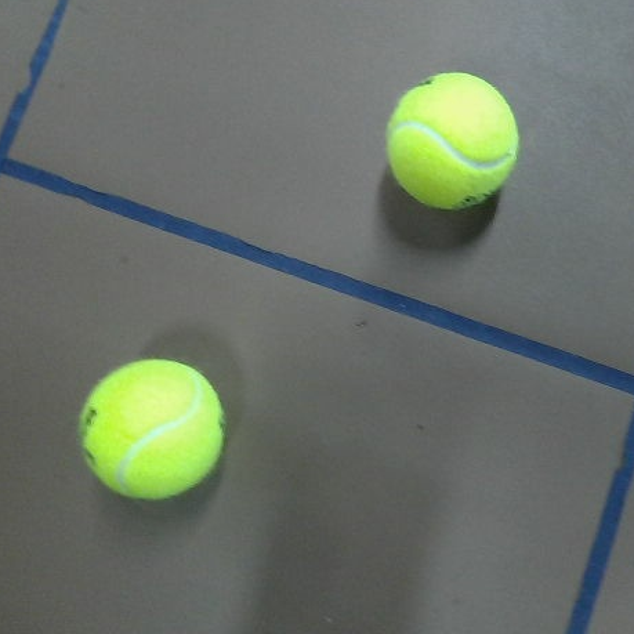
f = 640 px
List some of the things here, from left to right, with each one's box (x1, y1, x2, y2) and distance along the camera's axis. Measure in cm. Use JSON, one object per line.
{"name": "yellow tennis ball", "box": [79, 359, 225, 500], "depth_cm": 28.8}
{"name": "yellow tennis ball", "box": [387, 72, 519, 210], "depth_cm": 29.2}

